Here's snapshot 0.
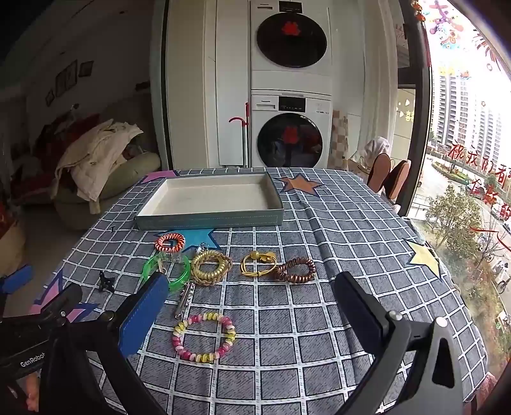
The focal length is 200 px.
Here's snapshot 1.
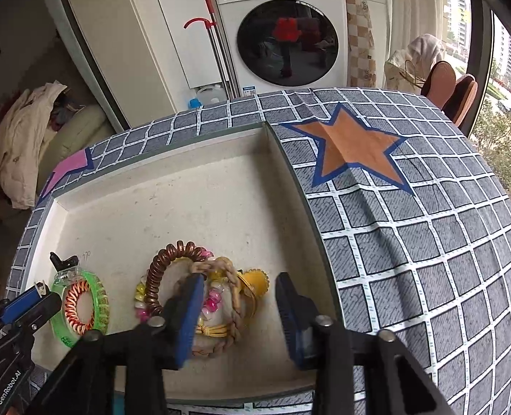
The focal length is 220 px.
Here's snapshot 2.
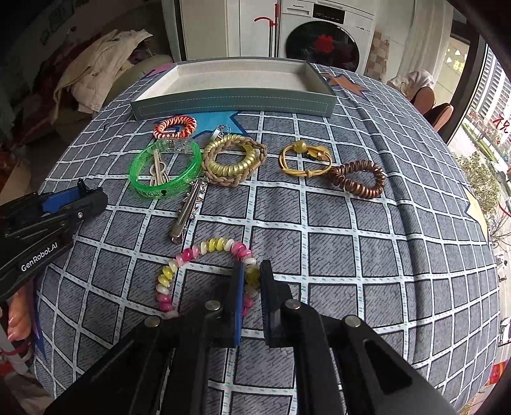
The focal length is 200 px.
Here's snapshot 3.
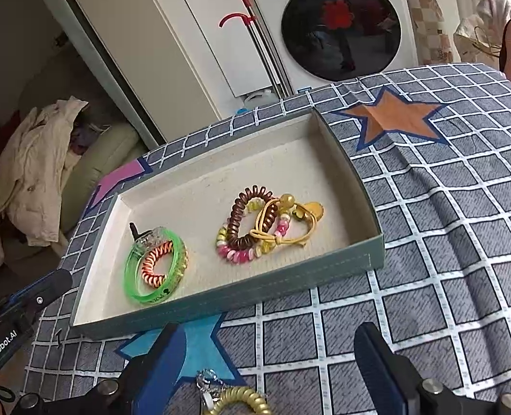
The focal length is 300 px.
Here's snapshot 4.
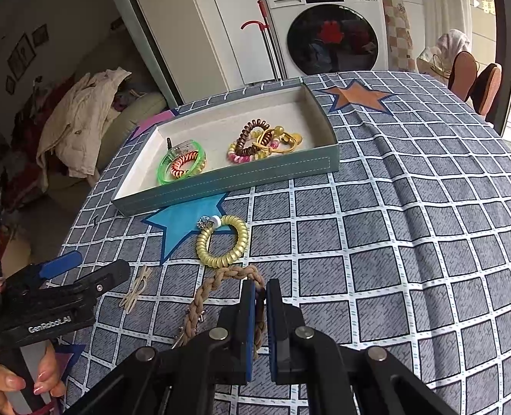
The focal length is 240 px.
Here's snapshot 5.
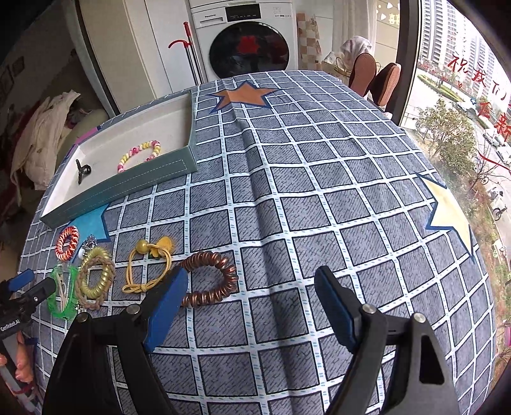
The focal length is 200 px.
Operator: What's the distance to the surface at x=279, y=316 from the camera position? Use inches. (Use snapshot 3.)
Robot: ~7.8 inches
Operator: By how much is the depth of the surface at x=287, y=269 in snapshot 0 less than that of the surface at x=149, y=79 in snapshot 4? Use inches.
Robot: 32.6 inches
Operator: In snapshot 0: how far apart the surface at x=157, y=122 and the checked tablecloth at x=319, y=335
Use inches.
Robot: ~55.3 inches
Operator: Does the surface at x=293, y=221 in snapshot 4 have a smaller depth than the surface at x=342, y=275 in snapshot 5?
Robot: No
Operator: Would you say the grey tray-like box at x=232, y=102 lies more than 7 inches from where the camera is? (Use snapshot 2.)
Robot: Yes
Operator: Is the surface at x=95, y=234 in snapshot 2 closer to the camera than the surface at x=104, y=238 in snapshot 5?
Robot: Yes
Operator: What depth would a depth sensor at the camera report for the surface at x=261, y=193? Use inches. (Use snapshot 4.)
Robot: ~10.1 inches
